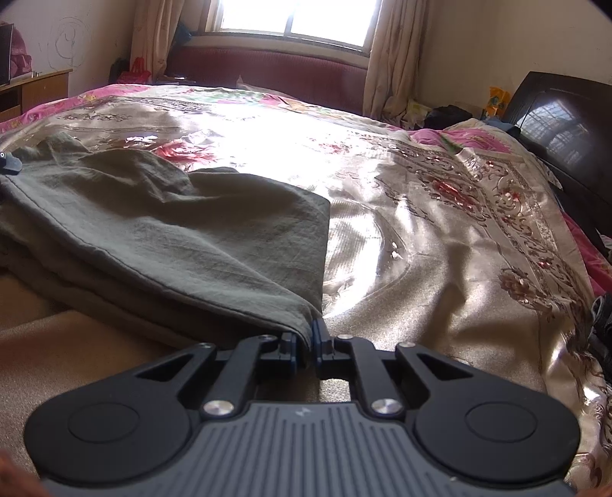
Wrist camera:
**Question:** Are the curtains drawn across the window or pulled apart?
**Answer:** Pulled apart.

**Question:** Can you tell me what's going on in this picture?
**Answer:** A black gripper is at the edge of a piece of grey fabric lying on a bed with a shiny floral cover in a sunlit bedroom.

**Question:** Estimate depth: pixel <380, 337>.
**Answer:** about 16.8 cm

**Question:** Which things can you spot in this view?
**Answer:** I can see a black gripper, a grey cloth, a bed with a shiny embroidered cover, a dark headboard, a window, curtains and part of a wooden piece of furniture.

